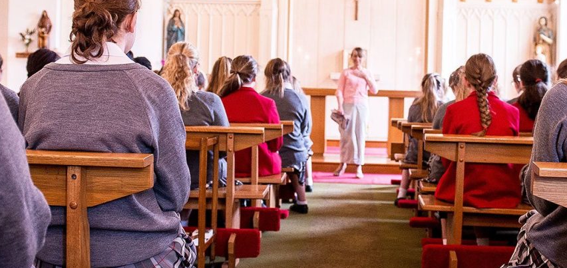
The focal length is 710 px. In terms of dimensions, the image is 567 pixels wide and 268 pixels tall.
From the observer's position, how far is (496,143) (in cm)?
312

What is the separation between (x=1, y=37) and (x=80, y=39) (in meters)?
5.22

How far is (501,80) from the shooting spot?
35.7 ft

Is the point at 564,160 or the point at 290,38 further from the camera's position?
the point at 290,38

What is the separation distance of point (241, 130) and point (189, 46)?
947mm

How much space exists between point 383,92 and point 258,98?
4066 mm

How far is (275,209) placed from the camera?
4446mm

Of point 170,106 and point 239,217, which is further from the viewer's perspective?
point 239,217

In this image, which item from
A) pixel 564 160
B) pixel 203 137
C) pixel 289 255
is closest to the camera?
pixel 564 160

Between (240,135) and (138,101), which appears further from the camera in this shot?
(240,135)

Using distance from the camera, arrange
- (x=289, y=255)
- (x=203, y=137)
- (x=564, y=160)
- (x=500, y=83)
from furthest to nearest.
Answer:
(x=500, y=83) → (x=289, y=255) → (x=203, y=137) → (x=564, y=160)

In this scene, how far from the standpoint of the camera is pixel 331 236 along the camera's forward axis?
15.1ft

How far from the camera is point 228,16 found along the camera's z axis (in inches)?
449

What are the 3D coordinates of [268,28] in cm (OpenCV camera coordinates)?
(-23, -167, 1115)

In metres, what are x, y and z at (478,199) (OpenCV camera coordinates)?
(0.97, 0.33, 3.46)

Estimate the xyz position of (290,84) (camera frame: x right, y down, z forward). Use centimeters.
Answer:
(6, -43, 613)

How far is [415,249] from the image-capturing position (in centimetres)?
424

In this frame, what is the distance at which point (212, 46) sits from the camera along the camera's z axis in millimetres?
11501

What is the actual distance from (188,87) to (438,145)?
1.44 meters

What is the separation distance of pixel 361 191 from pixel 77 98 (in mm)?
4872

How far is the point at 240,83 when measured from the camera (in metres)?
4.74

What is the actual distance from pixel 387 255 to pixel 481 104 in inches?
42.5

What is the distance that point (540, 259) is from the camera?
1.91 m
